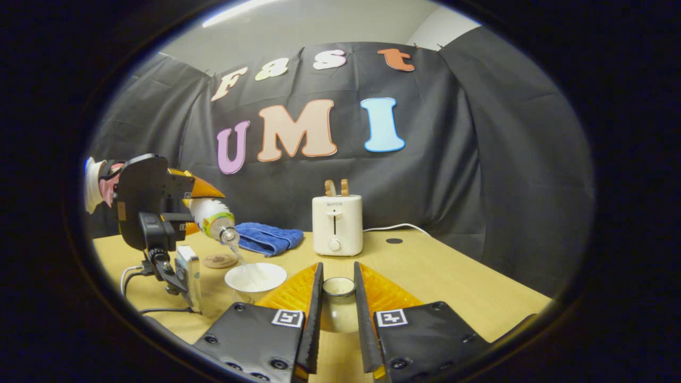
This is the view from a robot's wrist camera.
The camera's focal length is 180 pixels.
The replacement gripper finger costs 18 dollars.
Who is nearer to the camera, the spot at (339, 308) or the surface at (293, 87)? spot at (339, 308)
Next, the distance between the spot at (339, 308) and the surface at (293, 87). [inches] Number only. 42.7
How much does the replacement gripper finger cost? 18 dollars
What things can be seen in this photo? A toaster, a blue cloth, a white bowl, a bottle, a glass container, robot grippers and colourful letters on a black curtain are in view.
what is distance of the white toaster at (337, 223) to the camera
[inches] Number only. 17.1
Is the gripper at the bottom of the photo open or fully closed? Open, around a container
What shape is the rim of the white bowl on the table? Round
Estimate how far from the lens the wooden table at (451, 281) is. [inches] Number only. 9.2
